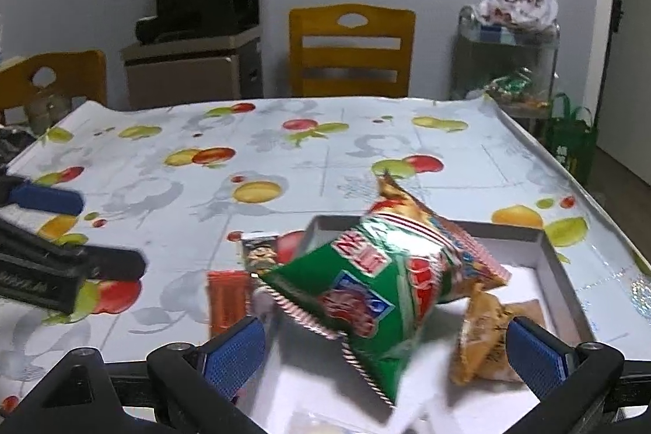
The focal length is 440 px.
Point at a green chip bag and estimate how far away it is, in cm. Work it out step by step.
Pixel: (369, 288)
Edge pixels: (329, 337), (427, 224)
Size in pixels = √((427 − 329)² + (337 − 224)²) = 150 px
Physical size ≈ 8.7 cm
Distance from the camera = focal length × physical size ÷ size in pixels = 440 × 8.7 ÷ 150 = 25.5 cm
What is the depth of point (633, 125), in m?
2.415
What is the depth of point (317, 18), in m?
1.337
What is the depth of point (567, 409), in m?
0.066
